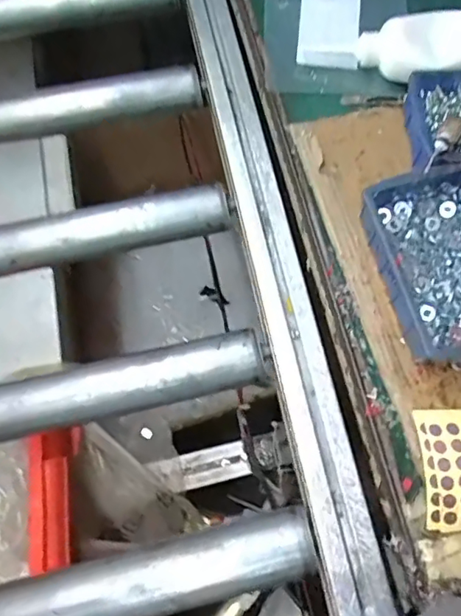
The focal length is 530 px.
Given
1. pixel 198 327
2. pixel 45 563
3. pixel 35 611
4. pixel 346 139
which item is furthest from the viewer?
pixel 198 327

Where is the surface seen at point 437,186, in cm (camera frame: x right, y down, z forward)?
(17.0, -10.0, 42.1)

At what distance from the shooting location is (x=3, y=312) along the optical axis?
2.295 ft

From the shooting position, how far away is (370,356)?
421mm

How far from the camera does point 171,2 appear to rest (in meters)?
0.602

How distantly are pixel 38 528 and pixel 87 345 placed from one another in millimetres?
588

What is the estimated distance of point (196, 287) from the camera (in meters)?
1.090

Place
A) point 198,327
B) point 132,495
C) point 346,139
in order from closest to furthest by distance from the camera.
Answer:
point 346,139 < point 132,495 < point 198,327

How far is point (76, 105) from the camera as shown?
1.788ft

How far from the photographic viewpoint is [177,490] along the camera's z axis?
2.238 ft

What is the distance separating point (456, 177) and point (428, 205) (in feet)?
0.103

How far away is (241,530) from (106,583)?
0.338ft

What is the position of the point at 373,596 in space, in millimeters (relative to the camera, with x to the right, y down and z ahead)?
(102, 202, 397)

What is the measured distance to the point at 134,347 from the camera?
3.563 ft

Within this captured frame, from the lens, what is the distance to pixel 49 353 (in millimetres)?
695

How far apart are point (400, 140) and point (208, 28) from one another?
25.0cm

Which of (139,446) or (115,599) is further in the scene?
(139,446)

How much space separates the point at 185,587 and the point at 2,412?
19.5 cm

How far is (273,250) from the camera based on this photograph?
483 millimetres

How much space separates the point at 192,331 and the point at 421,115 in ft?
2.377

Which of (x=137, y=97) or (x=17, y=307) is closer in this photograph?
(x=137, y=97)

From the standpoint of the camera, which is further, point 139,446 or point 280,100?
point 139,446

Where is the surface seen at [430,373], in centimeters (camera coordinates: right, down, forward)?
(15.6, 5.0, 41.6)
